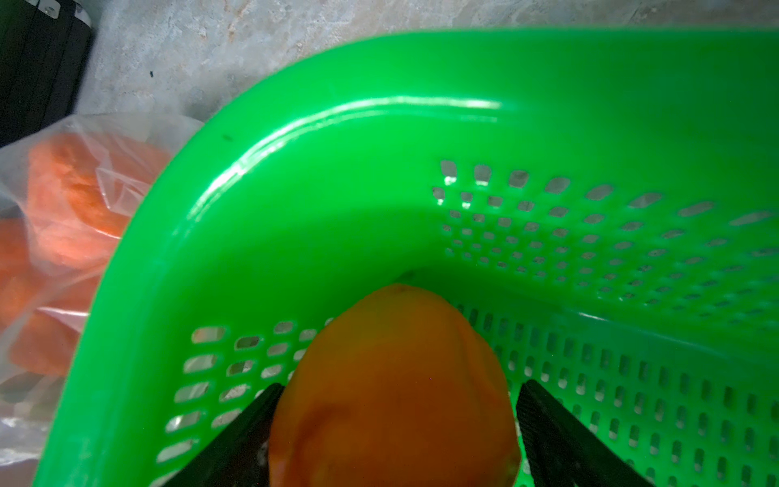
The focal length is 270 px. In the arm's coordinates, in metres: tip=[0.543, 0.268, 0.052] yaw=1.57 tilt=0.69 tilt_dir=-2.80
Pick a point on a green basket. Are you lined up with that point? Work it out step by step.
Green basket: at (545, 175)
Going straight down, the gripper lands at: (418, 370)
Gap right in the image ≈ 0.042 m
Gap up in the image ≈ 0.056 m
Image right, in the arm's axes = (cos(yaw), sin(yaw)) = (cos(1.57), sin(1.57)) = (0.001, 1.000)
Image up, in the arm's axes = (-sin(yaw), cos(yaw)) = (-1.000, 0.001)
Move = gap right × image right + gap up × image up = 0.042 × (0.001, 1.000) + 0.056 × (-1.000, 0.001) = (-0.056, 0.042) m
New position = tip + move = (0.543, 0.268) + (-0.056, 0.042) = (0.487, 0.310) m
Length of the move = √((-0.056)² + 0.042²) = 0.070 m
Lined up (within 0.02 m)? 0.070 ≥ 0.02, so no
